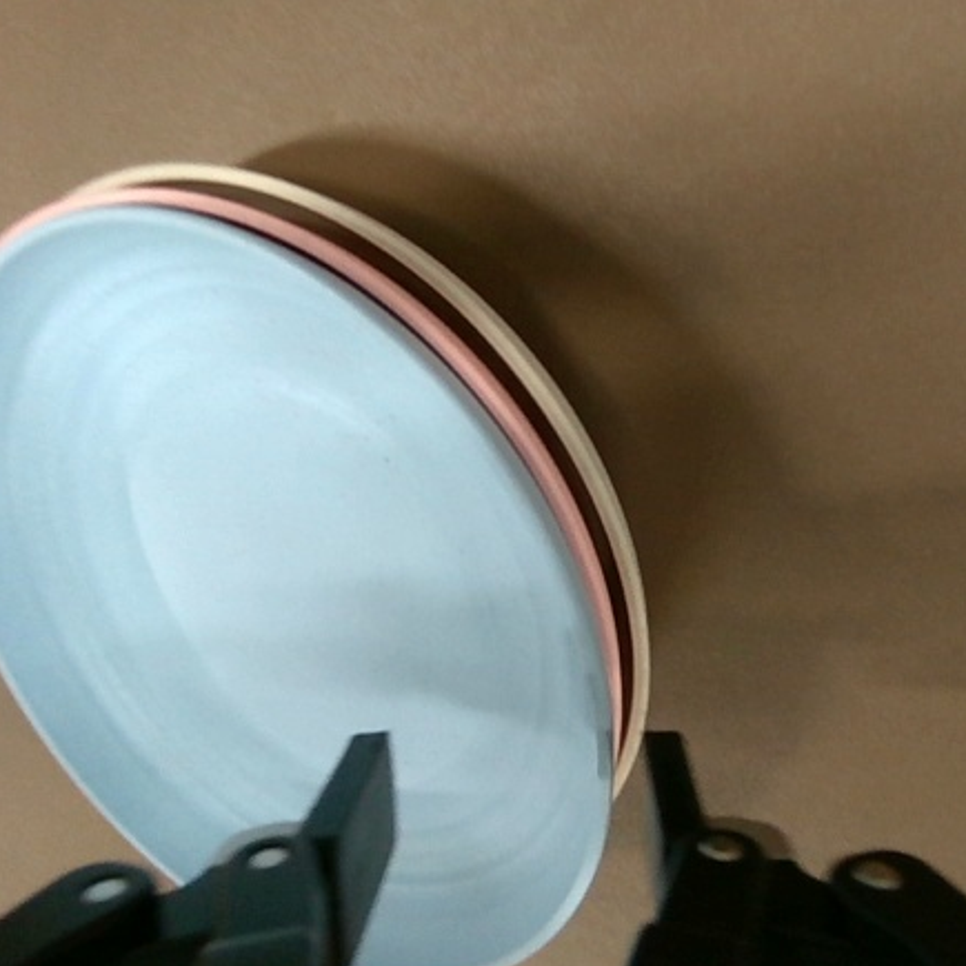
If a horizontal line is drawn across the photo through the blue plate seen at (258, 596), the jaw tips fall below it.
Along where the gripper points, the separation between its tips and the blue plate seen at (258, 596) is 6.8 centimetres.
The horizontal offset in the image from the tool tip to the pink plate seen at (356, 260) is 2.7 centimetres to the left.
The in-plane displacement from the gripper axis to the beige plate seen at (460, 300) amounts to 1.0 centimetres to the left and 9.0 centimetres up.
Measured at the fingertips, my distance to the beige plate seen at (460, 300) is 9.1 centimetres.
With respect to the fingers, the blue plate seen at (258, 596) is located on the left.
